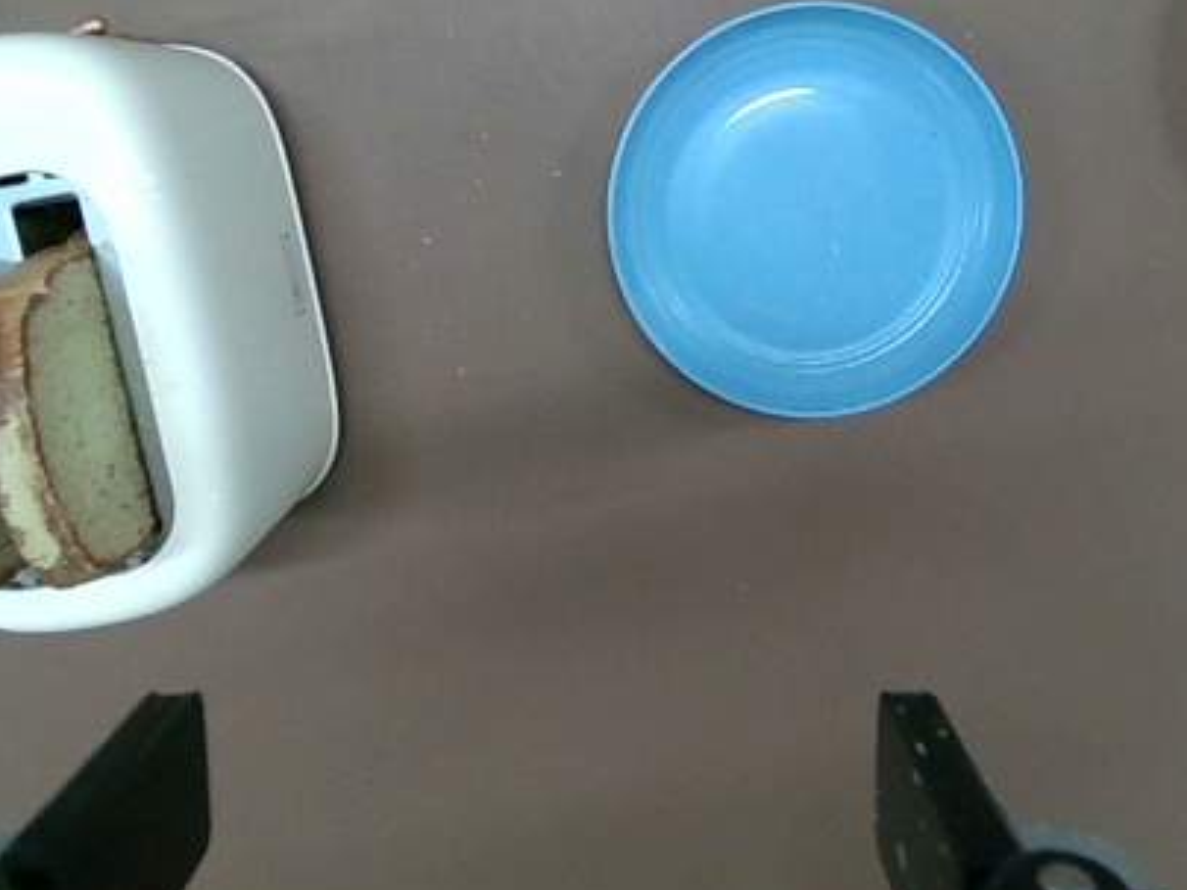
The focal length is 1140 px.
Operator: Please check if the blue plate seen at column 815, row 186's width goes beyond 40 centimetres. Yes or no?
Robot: No.
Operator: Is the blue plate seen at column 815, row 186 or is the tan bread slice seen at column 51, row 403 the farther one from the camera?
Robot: The blue plate.
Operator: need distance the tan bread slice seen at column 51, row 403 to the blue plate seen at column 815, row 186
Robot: 35.2 centimetres.
